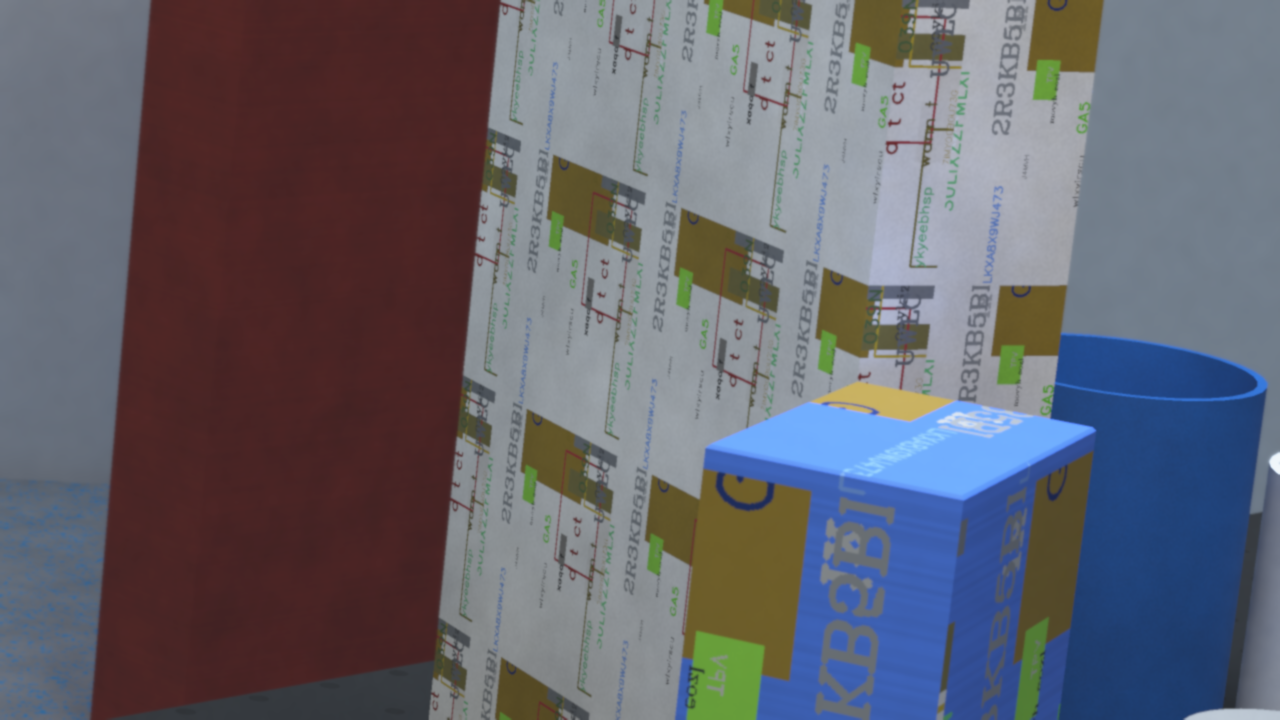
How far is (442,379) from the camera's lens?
373.9 centimetres

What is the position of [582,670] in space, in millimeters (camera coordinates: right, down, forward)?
(-15, 83, 1187)

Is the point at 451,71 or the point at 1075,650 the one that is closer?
the point at 1075,650

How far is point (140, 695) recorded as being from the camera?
3.640m

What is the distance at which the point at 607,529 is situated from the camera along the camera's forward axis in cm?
117.4

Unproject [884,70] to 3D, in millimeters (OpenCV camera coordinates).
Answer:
(58, -69, 1054)

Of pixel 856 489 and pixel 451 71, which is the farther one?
pixel 451 71

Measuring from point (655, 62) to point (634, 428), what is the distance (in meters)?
0.096

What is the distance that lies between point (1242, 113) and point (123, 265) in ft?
3.884

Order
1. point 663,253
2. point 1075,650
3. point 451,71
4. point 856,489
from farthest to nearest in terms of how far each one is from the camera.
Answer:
point 451,71 → point 1075,650 → point 663,253 → point 856,489

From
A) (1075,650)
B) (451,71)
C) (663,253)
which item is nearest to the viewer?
(663,253)

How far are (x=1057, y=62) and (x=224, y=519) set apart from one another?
2564 millimetres

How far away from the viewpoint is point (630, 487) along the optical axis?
1.163 metres

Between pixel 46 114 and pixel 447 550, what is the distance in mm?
3250

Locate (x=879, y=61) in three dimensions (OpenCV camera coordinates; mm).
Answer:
(57, -71, 1056)

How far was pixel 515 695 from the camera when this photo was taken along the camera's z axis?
48.04 inches

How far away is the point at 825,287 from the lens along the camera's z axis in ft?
3.537

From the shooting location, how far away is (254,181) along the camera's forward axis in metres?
3.533

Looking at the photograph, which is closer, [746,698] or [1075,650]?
[746,698]

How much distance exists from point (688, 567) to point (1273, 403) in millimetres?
3690

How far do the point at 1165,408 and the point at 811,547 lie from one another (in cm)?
38.3

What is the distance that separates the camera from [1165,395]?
1.413 meters

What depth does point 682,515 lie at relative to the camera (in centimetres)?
113.9
